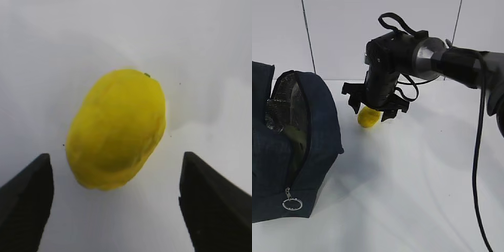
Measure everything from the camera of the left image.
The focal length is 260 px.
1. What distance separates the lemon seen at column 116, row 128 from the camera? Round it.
around 5 inches
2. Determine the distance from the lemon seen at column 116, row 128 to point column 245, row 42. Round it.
around 3 inches
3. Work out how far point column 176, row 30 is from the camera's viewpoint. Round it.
around 6 inches
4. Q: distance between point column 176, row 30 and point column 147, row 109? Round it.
around 2 inches
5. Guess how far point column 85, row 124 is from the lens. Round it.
around 5 inches
